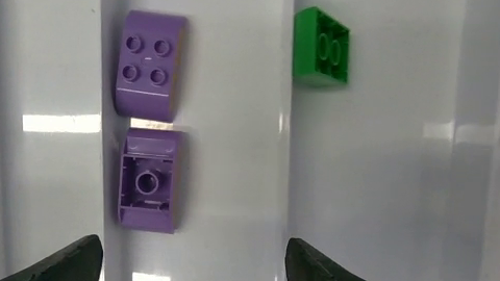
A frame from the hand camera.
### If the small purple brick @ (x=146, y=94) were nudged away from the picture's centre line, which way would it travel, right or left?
Left.

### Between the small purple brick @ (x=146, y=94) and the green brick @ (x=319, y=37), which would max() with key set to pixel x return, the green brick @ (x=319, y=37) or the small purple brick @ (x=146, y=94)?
The green brick.

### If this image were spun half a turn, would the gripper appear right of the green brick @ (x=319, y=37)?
Yes.

